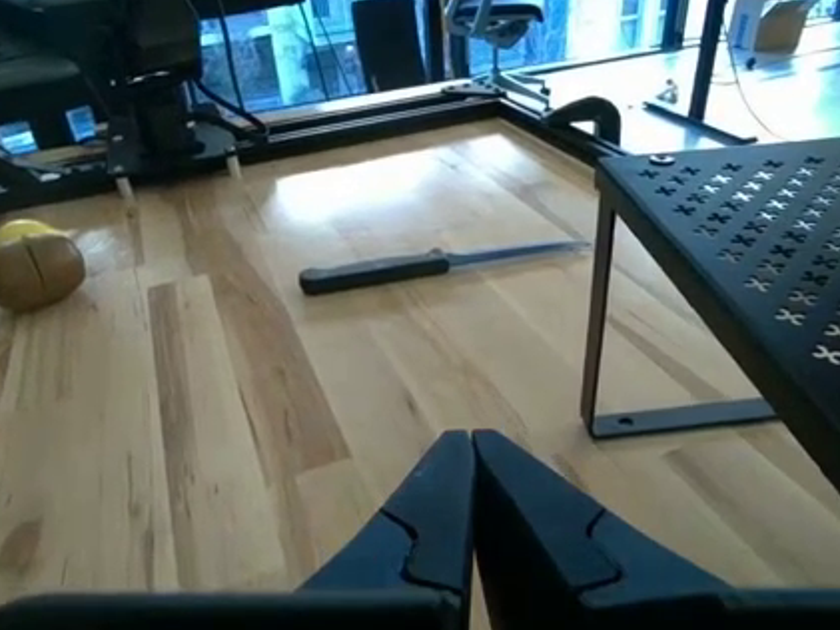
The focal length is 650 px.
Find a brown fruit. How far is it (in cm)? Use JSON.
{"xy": [30, 268], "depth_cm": 44.3}
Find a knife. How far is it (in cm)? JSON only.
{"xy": [390, 270], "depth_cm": 45.7}
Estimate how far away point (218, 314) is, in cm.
43.9
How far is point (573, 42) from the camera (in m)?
3.637
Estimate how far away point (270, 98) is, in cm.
343.5
